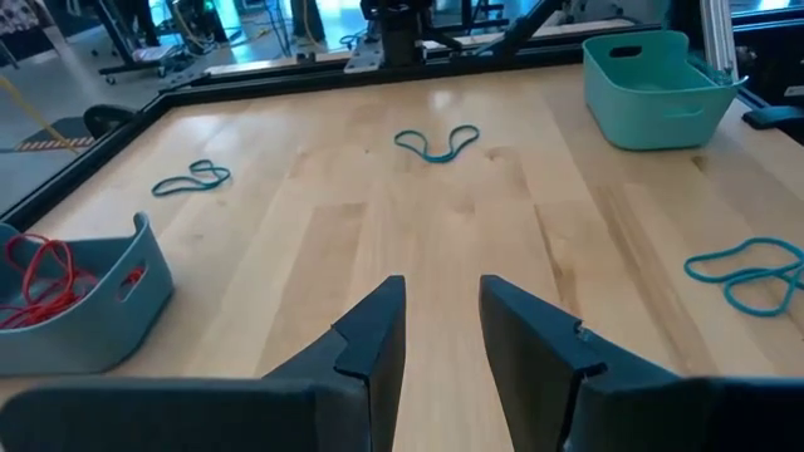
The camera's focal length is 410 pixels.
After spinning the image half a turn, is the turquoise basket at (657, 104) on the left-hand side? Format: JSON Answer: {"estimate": "yes"}
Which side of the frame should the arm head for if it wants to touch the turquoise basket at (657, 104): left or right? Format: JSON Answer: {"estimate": "right"}
